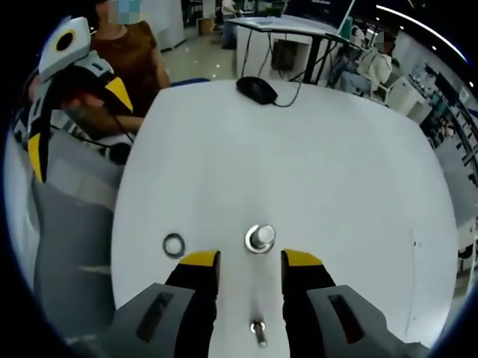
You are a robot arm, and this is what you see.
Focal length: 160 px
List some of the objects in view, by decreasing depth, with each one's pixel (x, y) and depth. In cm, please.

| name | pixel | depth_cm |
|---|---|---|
| black computer mouse | [258, 89] | 30.5 |
| white desk | [352, 183] | 23.4 |
| dark metal ring | [181, 252] | 18.3 |
| metal bolt | [264, 236] | 13.3 |
| silver metal cylinder | [260, 239] | 13.3 |

